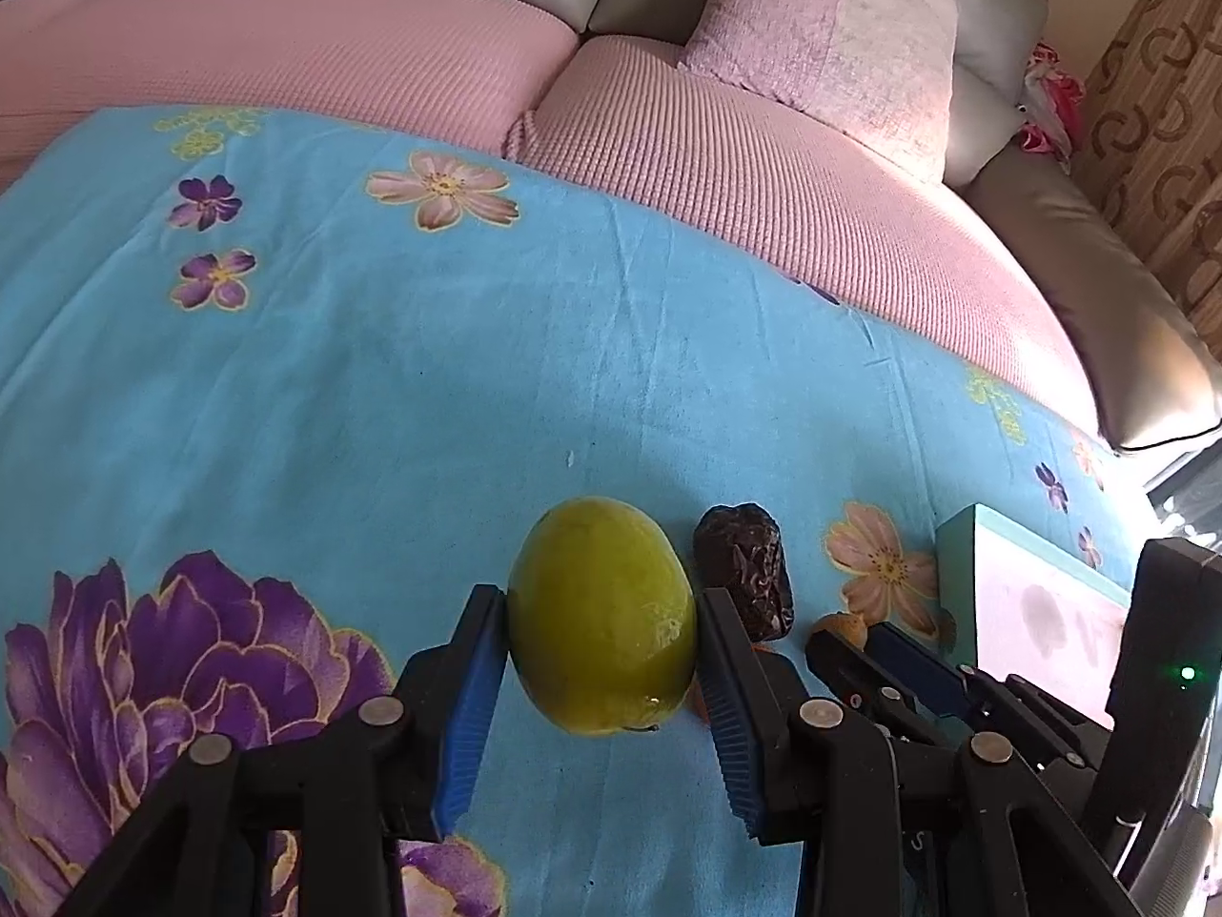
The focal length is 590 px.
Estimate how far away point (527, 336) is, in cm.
26.3
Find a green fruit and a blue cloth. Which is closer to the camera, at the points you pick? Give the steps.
Green fruit: pixel (601, 602), depth: about 10.4 cm
Blue cloth: pixel (146, 521), depth: about 15.7 cm
Compare the depths: 10.4 < 15.7
Closer to the camera: green fruit
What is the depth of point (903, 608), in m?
0.252
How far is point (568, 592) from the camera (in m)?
0.105
